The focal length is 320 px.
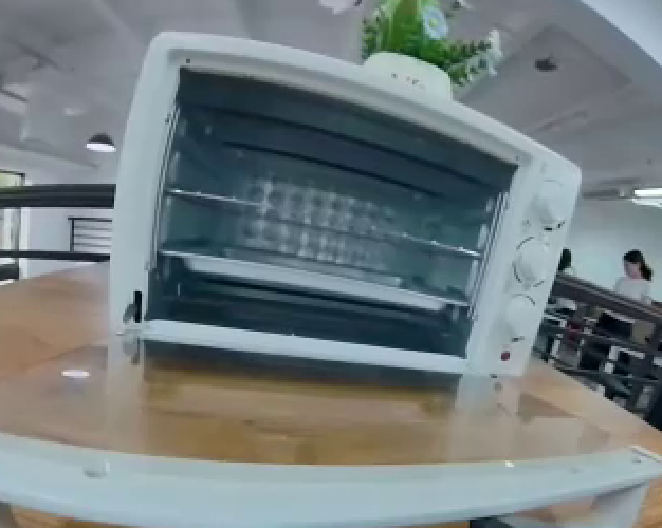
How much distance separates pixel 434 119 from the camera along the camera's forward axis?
280 mm

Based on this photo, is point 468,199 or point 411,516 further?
point 468,199

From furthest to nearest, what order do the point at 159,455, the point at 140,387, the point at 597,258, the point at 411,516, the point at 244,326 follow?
the point at 597,258 > the point at 244,326 > the point at 140,387 > the point at 159,455 > the point at 411,516

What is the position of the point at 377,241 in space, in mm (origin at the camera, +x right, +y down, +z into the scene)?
(43, -22, 310)

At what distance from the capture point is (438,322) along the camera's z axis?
12.45 inches

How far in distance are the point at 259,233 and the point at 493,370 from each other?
28.1cm

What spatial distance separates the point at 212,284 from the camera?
296 mm

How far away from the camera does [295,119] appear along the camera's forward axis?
0.287 meters

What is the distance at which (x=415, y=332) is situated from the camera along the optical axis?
1.034 ft

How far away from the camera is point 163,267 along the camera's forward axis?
0.944 ft

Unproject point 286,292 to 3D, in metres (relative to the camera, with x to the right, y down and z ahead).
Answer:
(-0.042, 0.026, 0.305)

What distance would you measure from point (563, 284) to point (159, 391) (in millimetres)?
1413

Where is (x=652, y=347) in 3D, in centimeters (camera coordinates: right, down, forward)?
(201.0, 40.1, 133.1)

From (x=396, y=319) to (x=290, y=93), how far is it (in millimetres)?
228

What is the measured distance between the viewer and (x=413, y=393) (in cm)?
26.4

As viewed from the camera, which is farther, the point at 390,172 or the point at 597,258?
the point at 597,258

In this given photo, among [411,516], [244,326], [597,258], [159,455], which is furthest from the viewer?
[597,258]

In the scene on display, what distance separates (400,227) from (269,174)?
0.420 feet

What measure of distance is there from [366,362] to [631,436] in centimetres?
32.6

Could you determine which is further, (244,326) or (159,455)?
(244,326)

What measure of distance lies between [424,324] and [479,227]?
0.117 metres

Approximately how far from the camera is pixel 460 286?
1.038 ft

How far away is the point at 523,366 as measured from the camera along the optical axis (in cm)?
31.2
